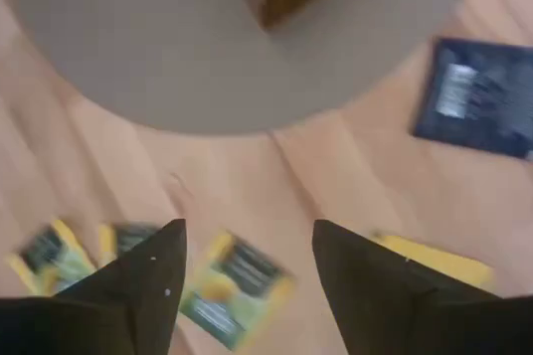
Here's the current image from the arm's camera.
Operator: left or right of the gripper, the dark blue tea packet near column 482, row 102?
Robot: Right, judging by the image.
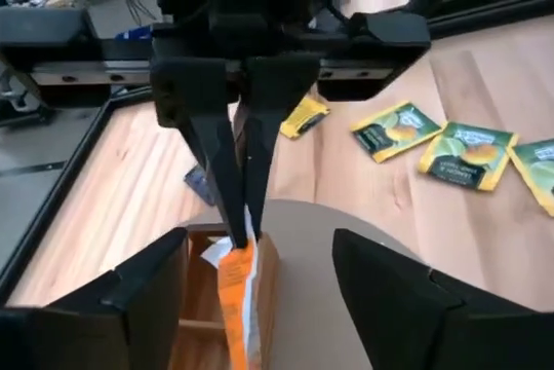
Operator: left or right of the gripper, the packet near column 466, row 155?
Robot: Right, judging by the image.
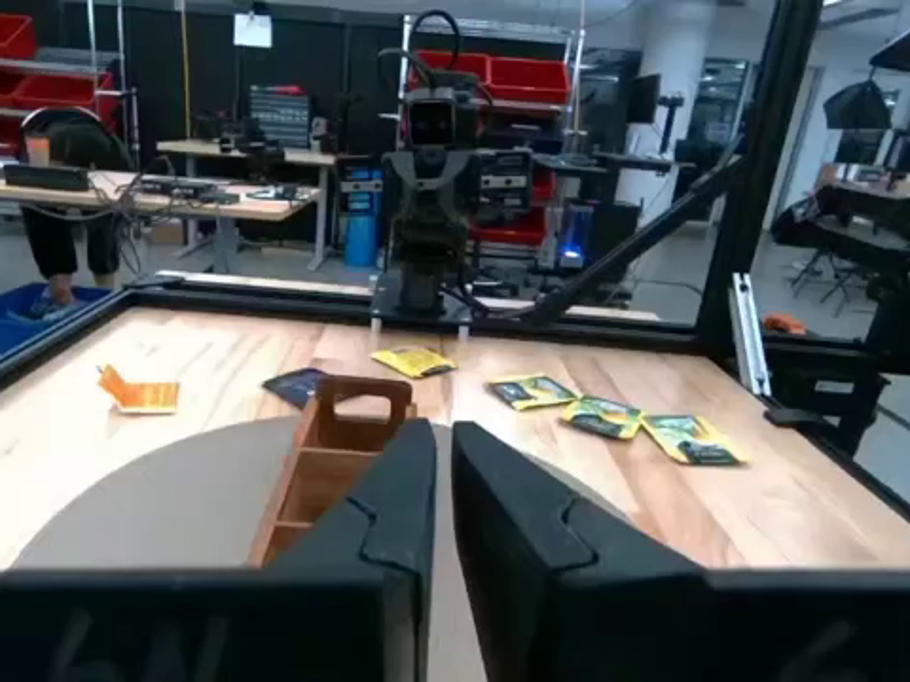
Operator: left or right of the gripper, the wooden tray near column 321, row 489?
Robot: Left, judging by the image.
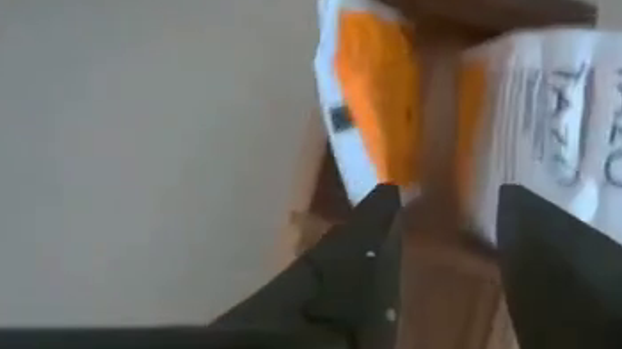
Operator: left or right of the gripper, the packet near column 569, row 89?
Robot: Right, judging by the image.
